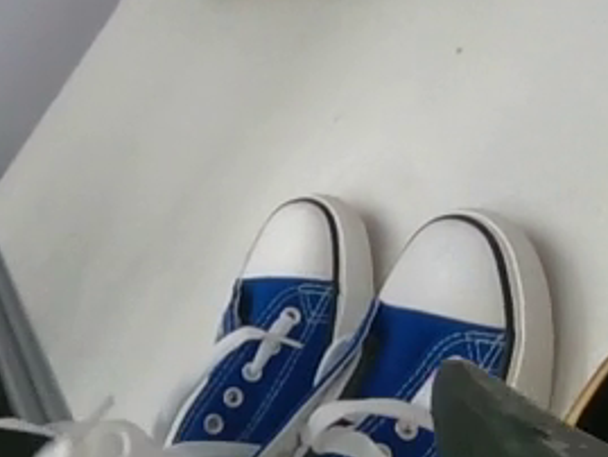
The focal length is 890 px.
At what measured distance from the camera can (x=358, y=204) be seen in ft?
1.647

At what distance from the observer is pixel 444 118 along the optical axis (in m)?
0.485

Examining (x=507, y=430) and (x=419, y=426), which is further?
(x=419, y=426)

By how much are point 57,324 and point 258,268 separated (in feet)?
0.848

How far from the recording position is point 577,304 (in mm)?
391

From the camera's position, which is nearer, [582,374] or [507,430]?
[507,430]

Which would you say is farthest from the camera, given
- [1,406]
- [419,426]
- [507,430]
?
[1,406]

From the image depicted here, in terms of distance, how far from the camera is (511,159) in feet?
1.458

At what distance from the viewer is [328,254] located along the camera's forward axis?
1.482 feet

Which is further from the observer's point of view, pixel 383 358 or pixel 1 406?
pixel 1 406

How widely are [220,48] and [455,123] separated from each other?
24.5 cm

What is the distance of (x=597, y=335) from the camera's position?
37.9cm

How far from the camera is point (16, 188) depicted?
0.806 m

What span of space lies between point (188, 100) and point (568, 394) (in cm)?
38.6

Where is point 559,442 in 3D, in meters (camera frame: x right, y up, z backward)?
(0.030, -0.025, -0.106)

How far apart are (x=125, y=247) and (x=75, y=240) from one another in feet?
0.237

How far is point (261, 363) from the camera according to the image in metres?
0.423

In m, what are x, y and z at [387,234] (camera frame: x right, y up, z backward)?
(0.044, -0.003, -0.479)

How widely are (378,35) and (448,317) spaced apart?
0.747ft

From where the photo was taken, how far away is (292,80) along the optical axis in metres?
0.588

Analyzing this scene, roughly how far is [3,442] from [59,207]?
456 mm

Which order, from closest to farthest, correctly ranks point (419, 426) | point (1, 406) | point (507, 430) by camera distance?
point (507, 430) < point (419, 426) < point (1, 406)

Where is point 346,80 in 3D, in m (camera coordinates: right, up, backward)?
(0.025, 0.091, -0.552)
